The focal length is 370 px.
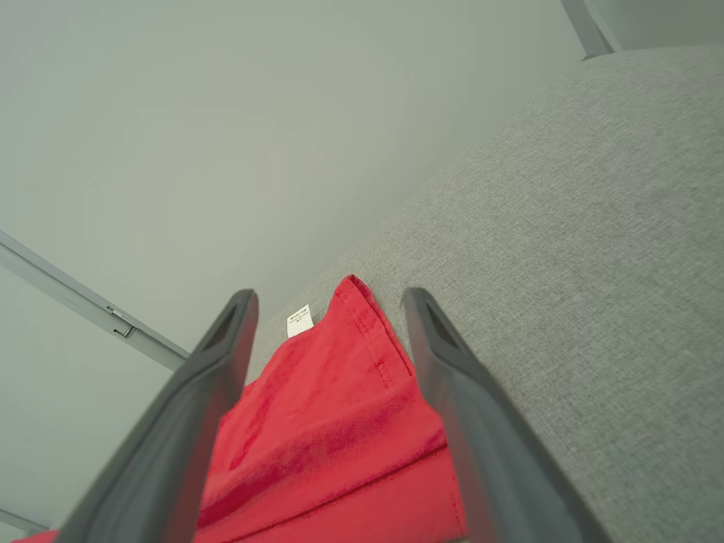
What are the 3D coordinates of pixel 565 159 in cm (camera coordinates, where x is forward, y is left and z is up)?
(25.7, -13.2, 7.3)

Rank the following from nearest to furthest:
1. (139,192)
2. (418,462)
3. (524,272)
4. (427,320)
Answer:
(427,320) → (418,462) → (524,272) → (139,192)

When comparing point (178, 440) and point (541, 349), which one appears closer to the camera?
point (178, 440)

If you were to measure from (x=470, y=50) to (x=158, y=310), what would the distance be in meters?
0.704

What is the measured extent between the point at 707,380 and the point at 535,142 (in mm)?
203

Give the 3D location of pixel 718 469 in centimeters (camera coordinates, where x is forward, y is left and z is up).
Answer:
(12.2, -11.0, -6.1)

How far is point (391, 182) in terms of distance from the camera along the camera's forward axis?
0.628m

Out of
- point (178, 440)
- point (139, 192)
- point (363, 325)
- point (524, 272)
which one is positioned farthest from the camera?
point (139, 192)

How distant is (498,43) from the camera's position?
54.0cm

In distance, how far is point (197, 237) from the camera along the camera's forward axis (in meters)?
0.645

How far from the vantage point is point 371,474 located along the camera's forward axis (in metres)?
0.182

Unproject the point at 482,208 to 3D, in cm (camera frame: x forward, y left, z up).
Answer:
(28.0, -8.6, 4.5)

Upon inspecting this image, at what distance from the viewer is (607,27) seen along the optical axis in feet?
1.797

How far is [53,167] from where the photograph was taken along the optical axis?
0.556 m

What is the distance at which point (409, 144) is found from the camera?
60.1cm

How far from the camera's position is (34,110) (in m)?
0.513

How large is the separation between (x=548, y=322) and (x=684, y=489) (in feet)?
0.260

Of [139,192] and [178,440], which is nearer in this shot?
[178,440]

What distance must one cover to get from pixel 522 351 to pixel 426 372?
116 millimetres

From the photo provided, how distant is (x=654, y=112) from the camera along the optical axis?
9.02 inches

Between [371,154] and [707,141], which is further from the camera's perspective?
[371,154]

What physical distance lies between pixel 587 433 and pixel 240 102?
57.3 cm

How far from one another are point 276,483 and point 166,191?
0.547 metres
